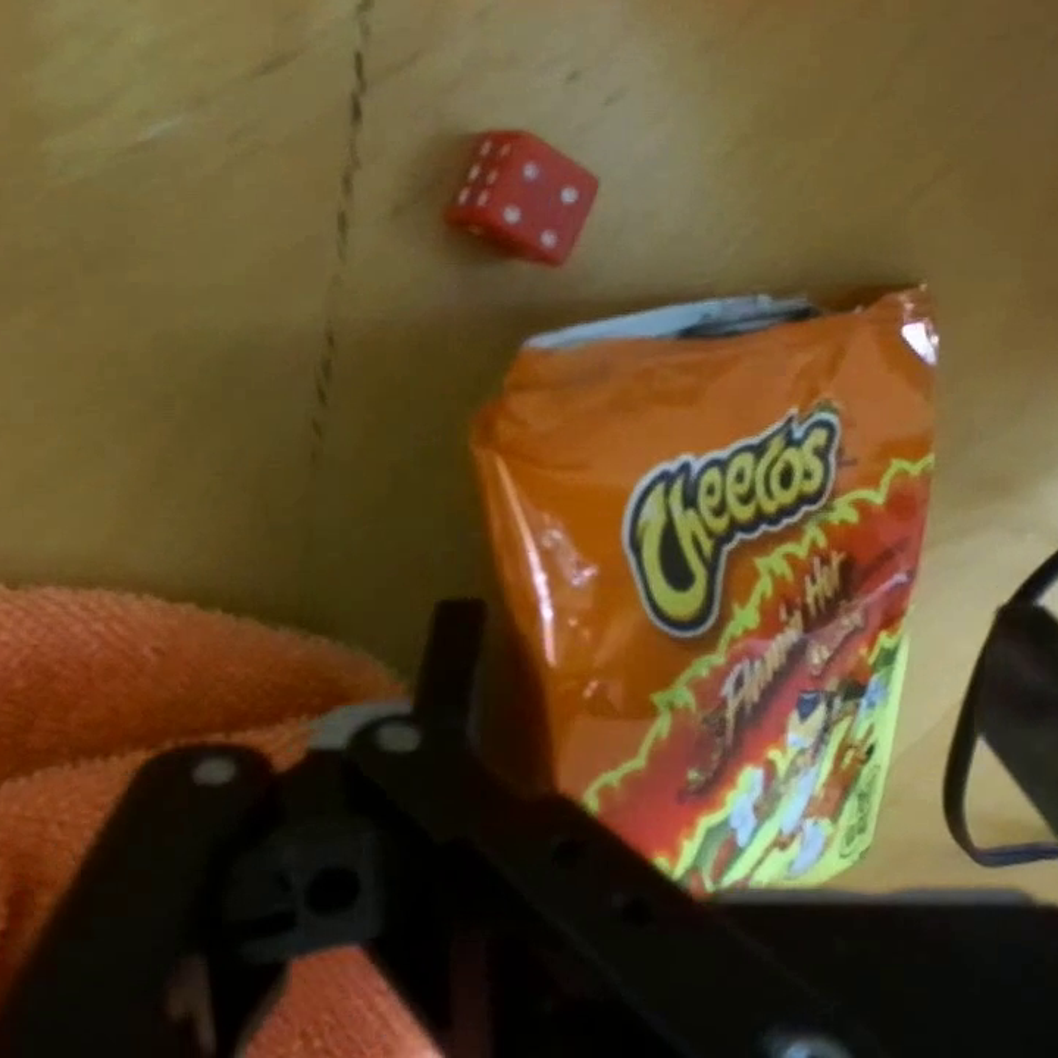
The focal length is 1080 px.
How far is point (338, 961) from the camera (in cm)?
14.4
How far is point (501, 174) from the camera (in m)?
0.157
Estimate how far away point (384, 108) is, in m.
0.159
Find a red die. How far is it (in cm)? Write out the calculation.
Pixel: (523, 199)
Opposite edges: (465, 173), (585, 222)
Size in the image = sqrt((585 - 465)^2 + (222 - 173)^2) = 130 px
Physical size ≈ 1.9 cm
Depth = focal length * physical size / size in the image = 1080 * 1.9 / 130 = 15.8 cm
